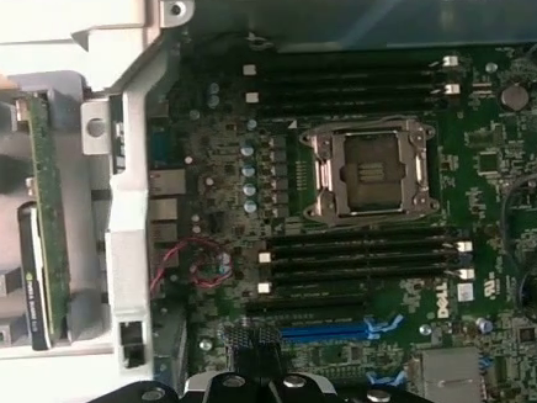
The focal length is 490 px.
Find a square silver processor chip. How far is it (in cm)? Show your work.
Location: (448, 370)
Edges: (423, 381), (481, 379)
Apparent span = √((481 - 423)² + (381 - 379)²) = 58 px
Actual span ≈ 4.3 cm
Depth = focal length × actual span / apparent span = 490 × 4.3 / 58 = 36.3 cm
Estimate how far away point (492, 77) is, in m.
0.37
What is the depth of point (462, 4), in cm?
27.1
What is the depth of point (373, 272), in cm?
36.0
